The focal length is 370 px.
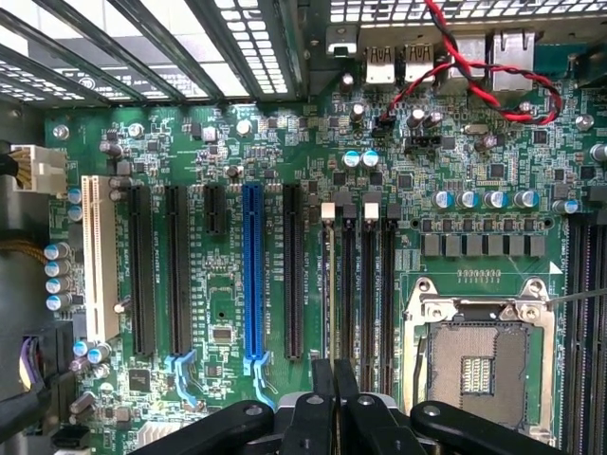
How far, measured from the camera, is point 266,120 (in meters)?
0.193

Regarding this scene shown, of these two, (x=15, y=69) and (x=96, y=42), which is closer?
(x=96, y=42)

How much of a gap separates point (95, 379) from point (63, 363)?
0.020 metres

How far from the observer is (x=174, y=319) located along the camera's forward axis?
0.652 ft

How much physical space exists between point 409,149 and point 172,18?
0.122m

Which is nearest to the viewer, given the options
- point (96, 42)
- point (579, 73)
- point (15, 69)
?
point (96, 42)

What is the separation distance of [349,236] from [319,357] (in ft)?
0.219

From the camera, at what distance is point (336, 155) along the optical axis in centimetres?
19.2

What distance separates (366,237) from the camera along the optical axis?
0.191 metres

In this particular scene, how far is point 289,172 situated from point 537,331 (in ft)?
0.497

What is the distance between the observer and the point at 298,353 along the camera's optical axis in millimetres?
195

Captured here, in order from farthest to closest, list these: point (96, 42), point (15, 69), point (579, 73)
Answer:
point (579, 73), point (15, 69), point (96, 42)

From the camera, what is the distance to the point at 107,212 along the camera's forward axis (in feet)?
0.628

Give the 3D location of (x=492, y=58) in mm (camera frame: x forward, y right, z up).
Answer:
(156, 80, 74)

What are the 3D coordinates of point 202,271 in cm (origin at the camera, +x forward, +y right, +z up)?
(20.0, -5.4, -2.1)

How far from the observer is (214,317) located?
0.201m

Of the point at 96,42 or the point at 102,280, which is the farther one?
the point at 102,280

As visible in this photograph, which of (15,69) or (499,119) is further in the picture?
(499,119)

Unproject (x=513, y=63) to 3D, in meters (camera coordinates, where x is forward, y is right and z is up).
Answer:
(0.155, 0.088, 0.071)

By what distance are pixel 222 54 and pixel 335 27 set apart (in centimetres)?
5.2

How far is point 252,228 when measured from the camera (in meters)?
0.190

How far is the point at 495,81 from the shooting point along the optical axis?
0.157m

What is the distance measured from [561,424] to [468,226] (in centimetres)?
11.5
